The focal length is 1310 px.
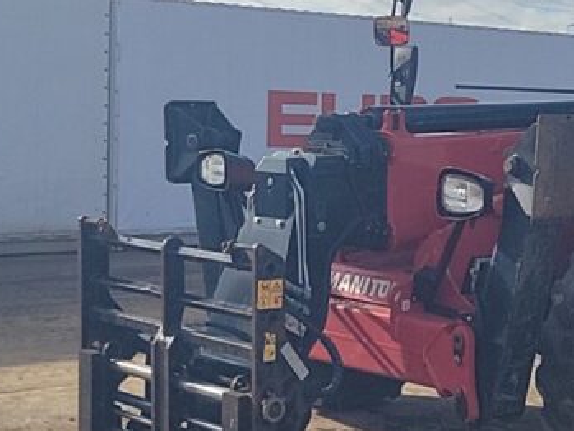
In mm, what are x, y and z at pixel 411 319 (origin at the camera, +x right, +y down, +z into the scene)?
(525, 439, 5498)

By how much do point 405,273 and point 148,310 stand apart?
3.68 ft

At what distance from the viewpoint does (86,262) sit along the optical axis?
5.70 metres

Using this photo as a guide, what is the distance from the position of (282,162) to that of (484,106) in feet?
4.37

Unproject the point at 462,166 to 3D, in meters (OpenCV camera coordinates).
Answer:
(0.79, -0.22, 5.87)

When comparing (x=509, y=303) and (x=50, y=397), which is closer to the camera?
(x=509, y=303)

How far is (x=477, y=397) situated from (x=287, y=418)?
0.90 metres

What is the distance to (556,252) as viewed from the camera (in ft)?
17.8

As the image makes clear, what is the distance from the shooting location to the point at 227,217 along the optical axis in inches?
245

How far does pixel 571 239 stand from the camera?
5573 millimetres

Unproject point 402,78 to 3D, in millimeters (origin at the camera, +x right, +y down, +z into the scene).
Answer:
(574, -686, 6525)

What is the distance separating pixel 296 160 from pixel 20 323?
4688 millimetres

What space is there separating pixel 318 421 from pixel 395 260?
124 cm

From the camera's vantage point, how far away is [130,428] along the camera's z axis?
5525 mm

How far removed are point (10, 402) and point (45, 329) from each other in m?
2.28

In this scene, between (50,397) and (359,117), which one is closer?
(359,117)

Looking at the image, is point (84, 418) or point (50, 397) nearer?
point (84, 418)

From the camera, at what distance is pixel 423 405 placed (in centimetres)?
718

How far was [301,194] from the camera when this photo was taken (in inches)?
216

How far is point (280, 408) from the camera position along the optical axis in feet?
15.9

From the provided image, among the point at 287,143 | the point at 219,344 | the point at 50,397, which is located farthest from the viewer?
the point at 287,143

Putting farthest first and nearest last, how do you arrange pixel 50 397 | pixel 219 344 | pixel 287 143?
1. pixel 287 143
2. pixel 50 397
3. pixel 219 344

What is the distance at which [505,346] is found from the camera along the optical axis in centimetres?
533
